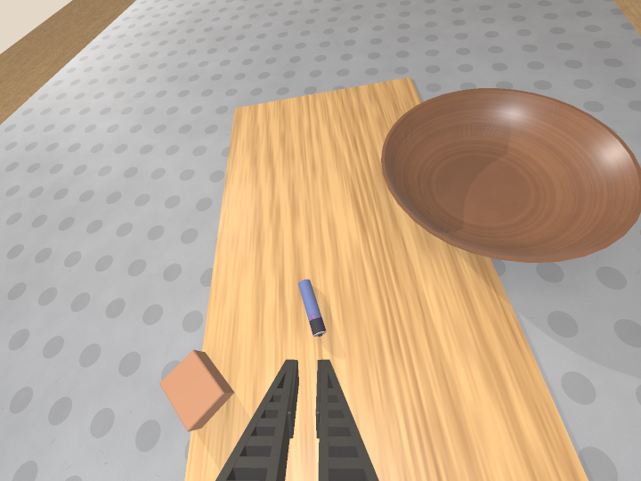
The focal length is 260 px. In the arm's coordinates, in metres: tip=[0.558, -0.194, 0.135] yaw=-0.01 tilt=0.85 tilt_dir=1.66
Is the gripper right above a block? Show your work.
Block: pixel (196, 389)
Spot straight below the gripper: (322, 375)
Gap right in the image ≈ -0.083 m
Gap up in the image ≈ -0.009 m
Image right, in the arm's axes = (cos(yaw), sin(yaw)) = (cos(-0.01), sin(-0.01)) = (1.000, -0.010)
Image up, in the arm's axes = (-sin(yaw), cos(yaw)) = (0.010, 1.000)
Move = gap right · image right + gap up · image up = -0.083 · (1.000, -0.010) + (-0.009) · (0.010, 1.000) = (-0.083, -0.008) m
Goal = tip + move = (0.558, -0.194) + (-0.083, -0.008) = (0.475, -0.202) m
Length of the move = √((-0.083)² + (-0.008)²) = 0.083 m
Lined up (within 0.02 m)? 0.083 ≥ 0.02, so no
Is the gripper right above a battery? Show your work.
Battery: pixel (312, 308)
Spot straight below the gripper: (322, 375)
Gap right in the image ≈ -0.006 m
Gap up in the image ≈ 0.046 m
Image right, in the arm's axes = (cos(yaw), sin(yaw)) = (cos(-0.01), sin(-0.01)) = (1.000, -0.010)
Image up, in the arm's axes = (-sin(yaw), cos(yaw)) = (0.010, 1.000)
Move = gap right · image right + gap up · image up = -0.006 · (1.000, -0.010) + 0.046 · (0.010, 1.000) = (-0.006, 0.046) m
Goal = tip + move = (0.558, -0.194) + (-0.006, 0.046) = (0.552, -0.148) m
Length of the move = √((-0.006)² + 0.046²) = 0.046 m
Lined up (within 0.02 m)? 0.046 ≥ 0.02, so no
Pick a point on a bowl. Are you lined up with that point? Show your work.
Bowl: pixel (512, 175)
Spot straight below the gripper: (322, 375)
Gap right in the image ≈ 0.177 m
Gap up in the image ≈ 0.165 m
Image right, in the arm's axes = (cos(yaw), sin(yaw)) = (cos(-0.01), sin(-0.01)) = (1.000, -0.010)
Image up, in the arm's axes = (-sin(yaw), cos(yaw)) = (0.010, 1.000)
Move = gap right · image right + gap up · image up = 0.177 · (1.000, -0.010) + 0.165 · (0.010, 1.000) = (0.179, 0.163) m
Goal = tip + move = (0.558, -0.194) + (0.179, 0.163) = (0.737, -0.031) m
Length of the move = √(0.179² + 0.163²) = 0.242 m
Lined up (within 0.02 m)? 0.242 ≥ 0.02, so no
